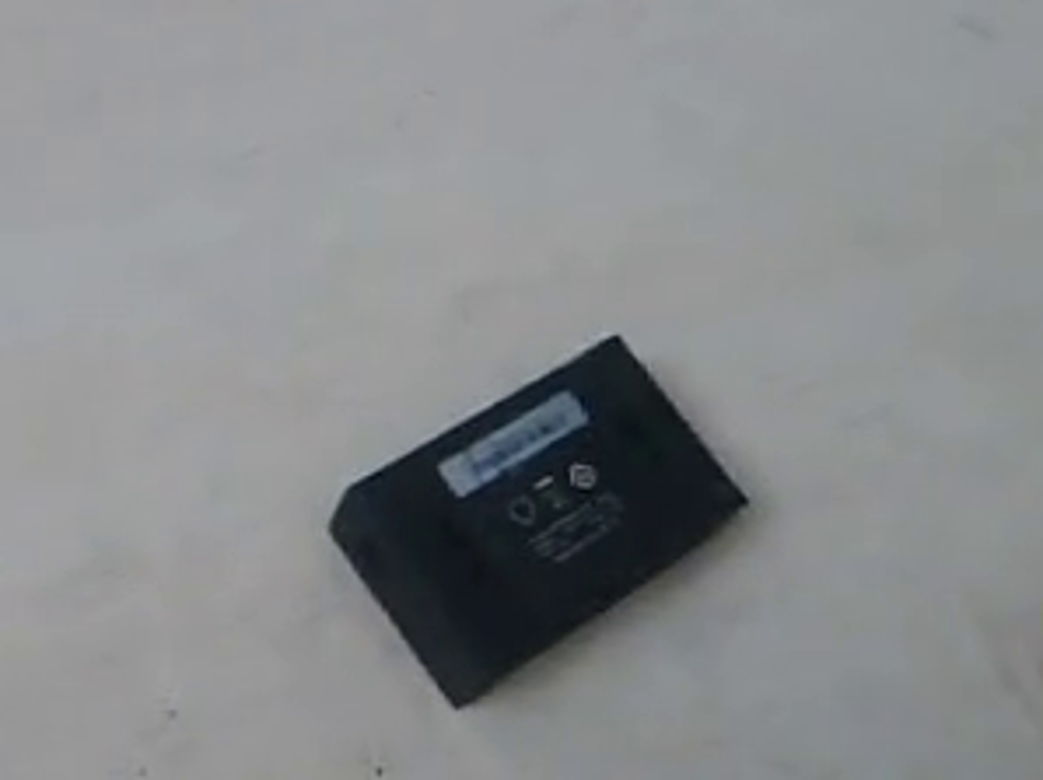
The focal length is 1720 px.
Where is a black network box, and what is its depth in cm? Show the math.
Position in the image: (502, 533)
Edges: (387, 610), (677, 413)
Apparent size = √((677 - 387)² + (610 - 413)²) = 351 px
Real size ≈ 8.4 cm
Distance from the camera = focal length · real size / apparent size = 1720 · 8.4 / 351 = 41.2 cm
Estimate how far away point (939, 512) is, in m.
0.445
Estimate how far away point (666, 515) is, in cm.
39.7
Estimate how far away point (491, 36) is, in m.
0.482
